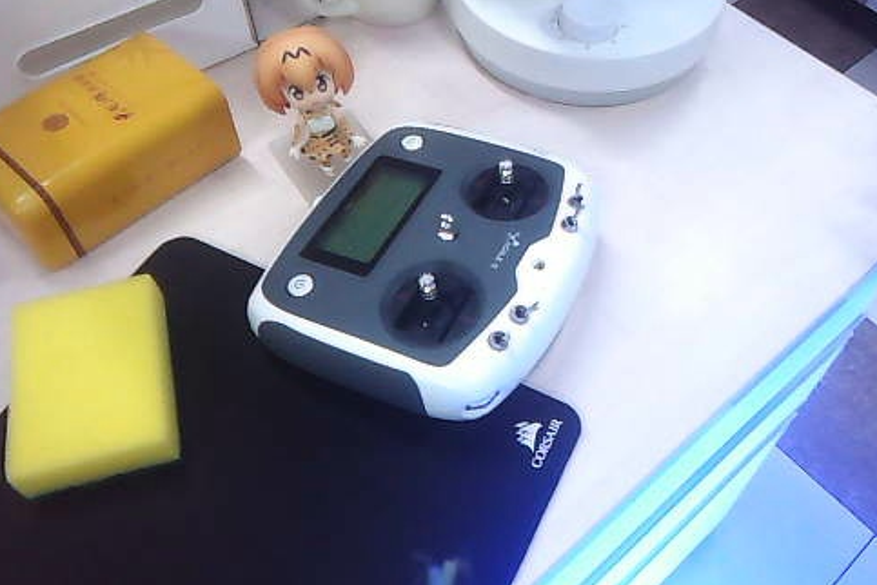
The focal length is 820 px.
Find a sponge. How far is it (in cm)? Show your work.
Pixel: (89, 382)
Edges: (72, 291), (97, 482)
Size in the image = √((97 − 72)² + (482 − 291)²) = 193 px
True size ≈ 10.2 cm
Distance = focal length × true size ÷ size in the image = 820 × 10.2 ÷ 193 = 43.3 cm
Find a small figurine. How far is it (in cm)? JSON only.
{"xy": [309, 97], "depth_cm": 48.2}
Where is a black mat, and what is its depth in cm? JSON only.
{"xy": [231, 535], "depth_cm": 39.4}
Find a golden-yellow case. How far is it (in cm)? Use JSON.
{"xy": [97, 146], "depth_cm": 46.4}
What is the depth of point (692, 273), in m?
0.51
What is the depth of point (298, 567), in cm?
38.6
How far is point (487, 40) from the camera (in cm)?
57.8
